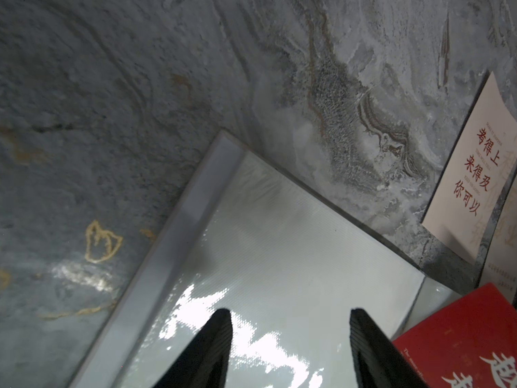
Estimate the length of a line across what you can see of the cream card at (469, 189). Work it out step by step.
Actual size ~ 14.1 cm
Edges: (446, 245), (504, 106)
Size in the image = sqrt((504 - 446)**2 + (245 - 106)**2) = 151 px
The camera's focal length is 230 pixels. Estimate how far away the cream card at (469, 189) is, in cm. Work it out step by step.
Depth = focal length * actual size / size in the image = 230 * 14.1 / 151 = 21.5 cm
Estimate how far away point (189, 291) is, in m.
0.110
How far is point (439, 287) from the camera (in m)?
0.184
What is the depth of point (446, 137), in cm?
19.2
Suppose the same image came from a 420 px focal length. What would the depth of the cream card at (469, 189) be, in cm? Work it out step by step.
Depth = focal length * actual size / size in the image = 420 * 14.1 / 151 = 39.2 cm
